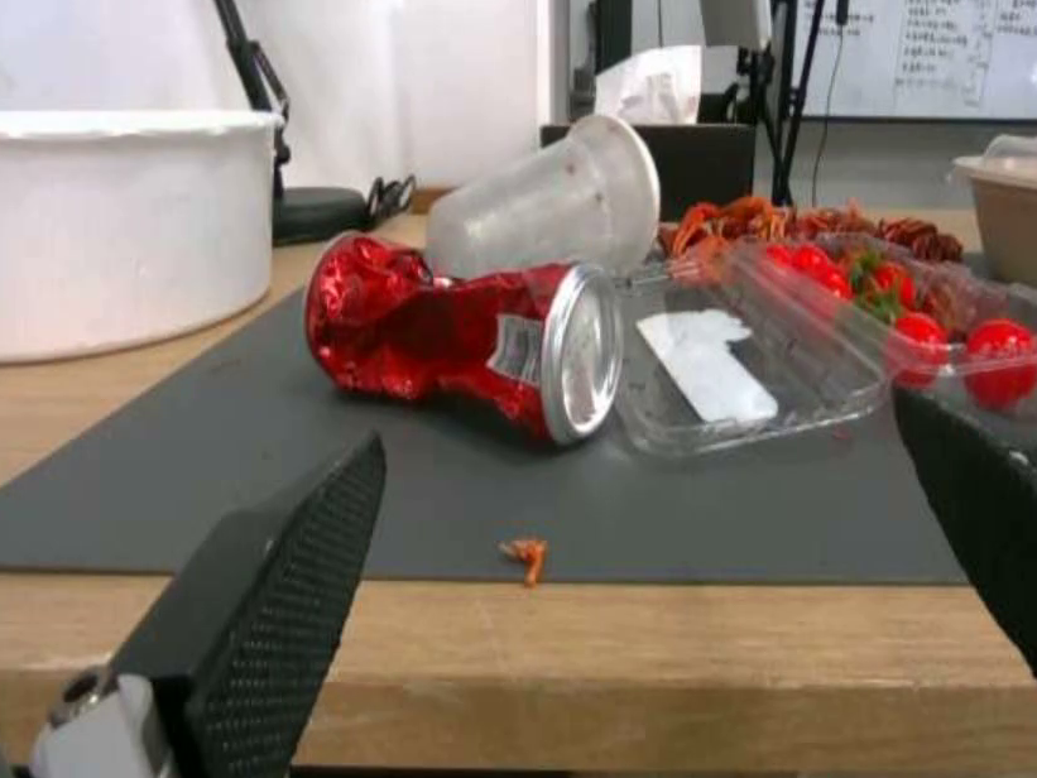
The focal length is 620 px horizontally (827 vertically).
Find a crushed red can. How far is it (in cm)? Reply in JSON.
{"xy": [528, 341], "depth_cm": 23.3}
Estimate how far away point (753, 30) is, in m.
1.203
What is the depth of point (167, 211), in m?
0.330
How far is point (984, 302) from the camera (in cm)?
30.9
